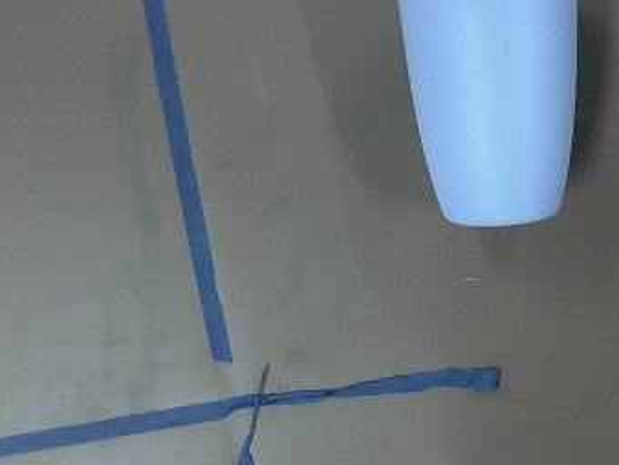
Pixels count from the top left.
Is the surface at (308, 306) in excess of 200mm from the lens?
yes
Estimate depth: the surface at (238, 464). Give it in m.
0.442
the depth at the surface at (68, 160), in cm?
43.7
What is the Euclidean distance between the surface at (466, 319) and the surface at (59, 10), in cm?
25.0
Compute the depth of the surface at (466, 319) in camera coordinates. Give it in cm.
42.1
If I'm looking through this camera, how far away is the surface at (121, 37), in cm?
42.7
